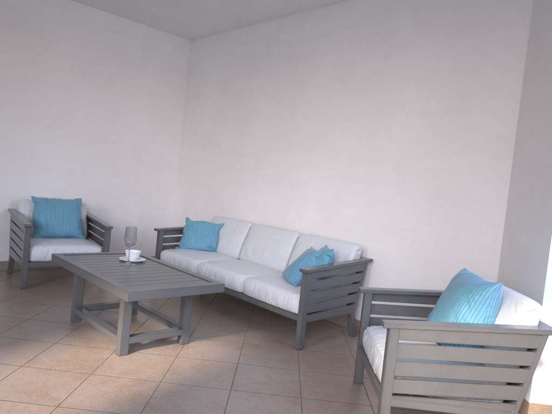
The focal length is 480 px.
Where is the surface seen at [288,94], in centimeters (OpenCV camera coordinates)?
(12, -114, 483)

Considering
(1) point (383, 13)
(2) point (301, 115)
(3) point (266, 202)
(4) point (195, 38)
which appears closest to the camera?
(1) point (383, 13)

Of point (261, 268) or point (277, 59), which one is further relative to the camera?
point (277, 59)

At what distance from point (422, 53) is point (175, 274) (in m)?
2.55

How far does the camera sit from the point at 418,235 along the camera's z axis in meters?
3.73

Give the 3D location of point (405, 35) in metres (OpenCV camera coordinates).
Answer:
(1.05, -1.39, 3.88)

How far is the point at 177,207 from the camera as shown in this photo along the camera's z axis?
6.22 m

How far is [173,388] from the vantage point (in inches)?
104

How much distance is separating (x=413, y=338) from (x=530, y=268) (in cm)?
111

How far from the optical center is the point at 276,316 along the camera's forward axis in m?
4.30

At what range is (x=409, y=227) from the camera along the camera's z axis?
3779mm

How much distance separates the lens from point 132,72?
18.6 ft

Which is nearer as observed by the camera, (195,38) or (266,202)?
(266,202)

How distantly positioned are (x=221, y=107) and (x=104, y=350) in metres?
3.32

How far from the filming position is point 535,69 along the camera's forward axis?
3.06 m

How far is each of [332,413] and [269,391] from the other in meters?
0.39

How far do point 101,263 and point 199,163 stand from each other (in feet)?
8.44

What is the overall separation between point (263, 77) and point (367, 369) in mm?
3430

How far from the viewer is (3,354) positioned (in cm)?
286

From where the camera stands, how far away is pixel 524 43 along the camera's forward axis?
10.6ft

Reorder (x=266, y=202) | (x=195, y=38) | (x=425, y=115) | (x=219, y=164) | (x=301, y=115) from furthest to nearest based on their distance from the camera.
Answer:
1. (x=195, y=38)
2. (x=219, y=164)
3. (x=266, y=202)
4. (x=301, y=115)
5. (x=425, y=115)

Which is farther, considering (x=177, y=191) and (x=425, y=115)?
(x=177, y=191)

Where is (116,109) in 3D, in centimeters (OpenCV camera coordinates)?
(-186, -113, 557)
